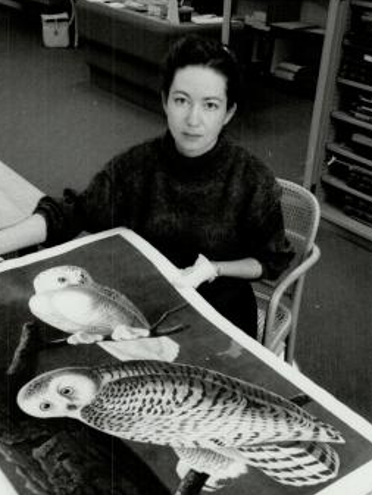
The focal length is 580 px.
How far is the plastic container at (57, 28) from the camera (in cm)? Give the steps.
Opposite edges: (56, 14), (56, 48)
Actual size ≈ 34.3 cm
Apparent size = 48 - 14 = 34 px
Distance from the camera = focal length × actual size / apparent size = 580 × 34.3 / 34 = 585.1 cm
